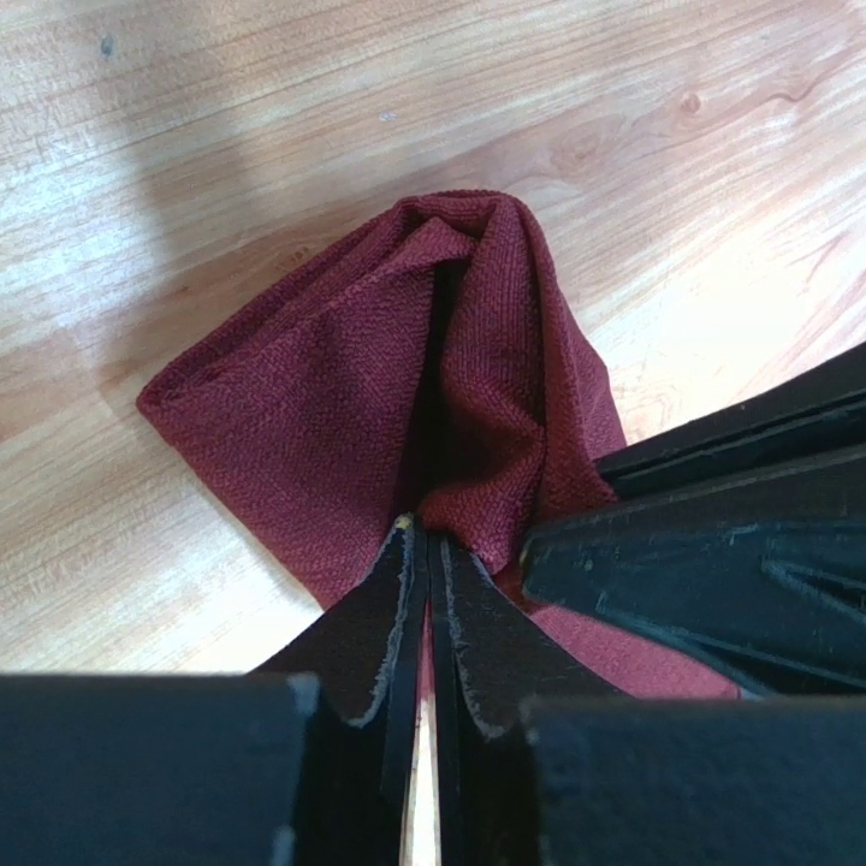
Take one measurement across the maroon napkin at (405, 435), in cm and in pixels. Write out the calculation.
Real size ≈ 7.6 cm
Edge pixels: (265, 544), (568, 311)
Size in pixels = √((568 - 265)² + (544 - 311)²) = 382 px
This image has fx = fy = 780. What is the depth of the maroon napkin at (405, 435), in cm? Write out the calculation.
Distance = focal length · real size / size in pixels = 780 · 7.6 / 382 = 15.5 cm
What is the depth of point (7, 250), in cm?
12.7
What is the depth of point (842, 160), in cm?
28.9
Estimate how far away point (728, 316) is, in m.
0.269
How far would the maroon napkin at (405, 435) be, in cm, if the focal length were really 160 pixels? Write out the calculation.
Distance = focal length · real size / size in pixels = 160 · 7.6 / 382 = 3.2 cm
